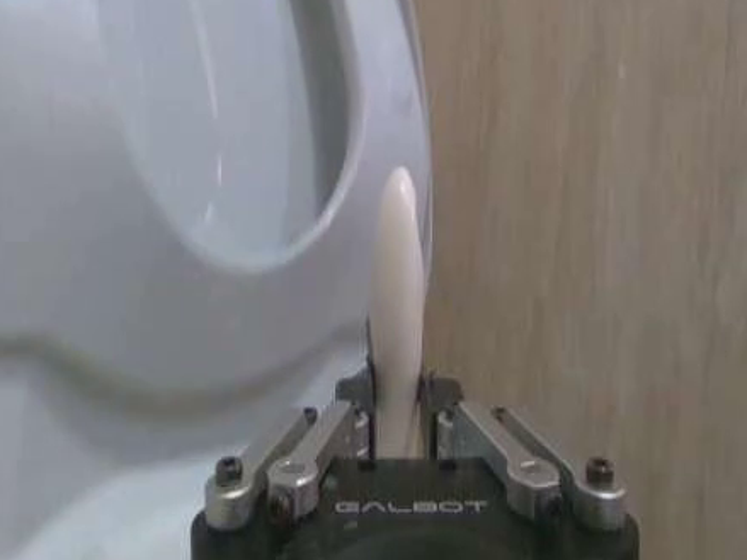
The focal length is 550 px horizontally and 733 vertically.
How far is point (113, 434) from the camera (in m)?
0.30
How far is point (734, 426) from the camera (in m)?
0.56
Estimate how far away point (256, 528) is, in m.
0.13
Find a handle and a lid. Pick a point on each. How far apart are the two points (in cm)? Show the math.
Handle: pixel (400, 290), depth ≈ 20.7 cm
Lid: pixel (14, 198), depth ≈ 24.4 cm
Offset in the image plane ≈ 17.2 cm
Depth offset = 24.4 - 20.7 = 3.7 cm
Total distance = sqrt(offset in the image plane^2 + depth offset^2) = sqrt(17.2^2 + 3.7^2) = 17.6 cm
